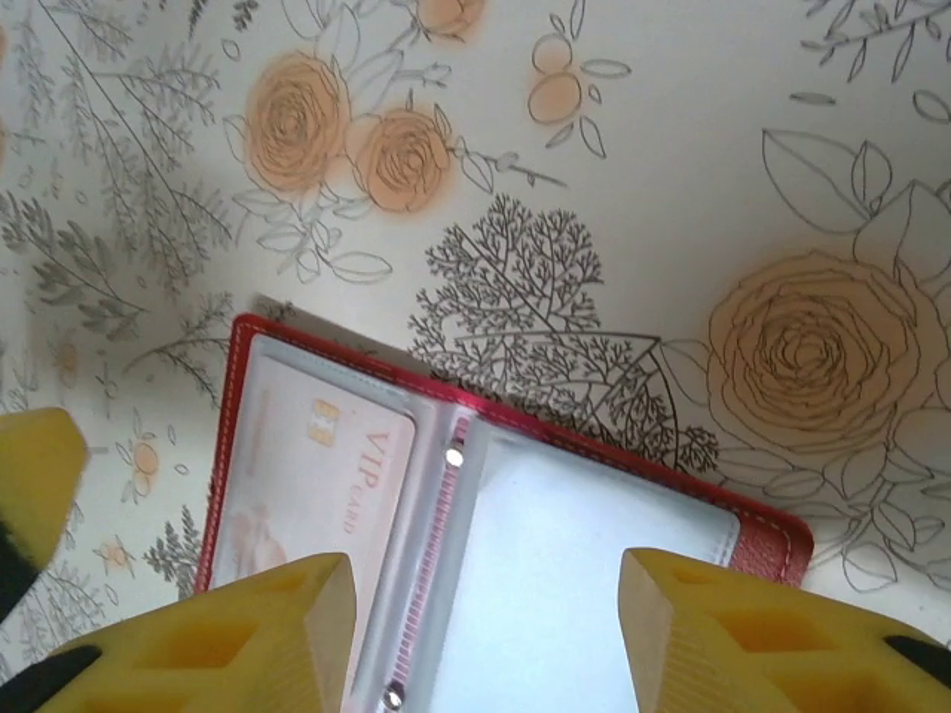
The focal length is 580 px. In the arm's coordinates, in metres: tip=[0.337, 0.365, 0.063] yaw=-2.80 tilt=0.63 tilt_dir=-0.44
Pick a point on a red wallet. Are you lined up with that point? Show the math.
Red wallet: pixel (483, 520)
Where the gripper would land if it went straight down: (577, 505)
Gap right in the picture ≈ -0.025 m
Gap up in the picture ≈ -0.006 m
Picture right, in the arm's axes = (cos(yaw), sin(yaw)) = (cos(-2.80), sin(-2.80)) = (-0.942, -0.335)
Picture up, in the arm's axes = (-sin(yaw), cos(yaw)) = (0.335, -0.942)
Move = gap right * picture right + gap up * picture up = -0.025 * (-0.942, -0.335) + (-0.006) * (0.335, -0.942) = (0.022, 0.014) m
Goal = tip + move = (0.337, 0.365) + (0.022, 0.014) = (0.359, 0.379) m
Length of the move = sqrt(0.022^2 + 0.014^2) = 0.026 m
Lined up (within 0.02 m)? 0.026 >= 0.02, so no
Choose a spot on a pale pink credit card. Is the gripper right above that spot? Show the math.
Pale pink credit card: pixel (321, 453)
Where the gripper would land if it went straight down: (577, 505)
Gap right in the picture ≈ -0.078 m
Gap up in the picture ≈ 0.008 m
Picture right, in the arm's axes = (cos(yaw), sin(yaw)) = (cos(-2.80), sin(-2.80)) = (-0.942, -0.335)
Picture up, in the arm's axes = (-sin(yaw), cos(yaw)) = (0.335, -0.942)
Move = gap right * picture right + gap up * picture up = -0.078 * (-0.942, -0.335) + 0.008 * (0.335, -0.942) = (0.076, 0.019) m
Goal = tip + move = (0.337, 0.365) + (0.076, 0.019) = (0.413, 0.384) m
Length of the move = sqrt(0.076^2 + 0.019^2) = 0.078 m
Lined up (within 0.02 m)? 0.078 >= 0.02, so no
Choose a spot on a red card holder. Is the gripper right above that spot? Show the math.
Red card holder: pixel (397, 661)
Where the gripper would land if it went straight down: (577, 505)
Gap right in the picture ≈ -0.052 m
Gap up in the picture ≈ -0.048 m
Picture right, in the arm's axes = (cos(yaw), sin(yaw)) = (cos(-2.80), sin(-2.80)) = (-0.942, -0.335)
Picture up, in the arm's axes = (-sin(yaw), cos(yaw)) = (0.335, -0.942)
Move = gap right * picture right + gap up * picture up = -0.052 * (-0.942, -0.335) + (-0.048) * (0.335, -0.942) = (0.033, 0.063) m
Goal = tip + move = (0.337, 0.365) + (0.033, 0.063) = (0.370, 0.428) m
Length of the move = sqrt(0.033^2 + 0.063^2) = 0.071 m
Lined up (within 0.02 m)? 0.071 >= 0.02, so no
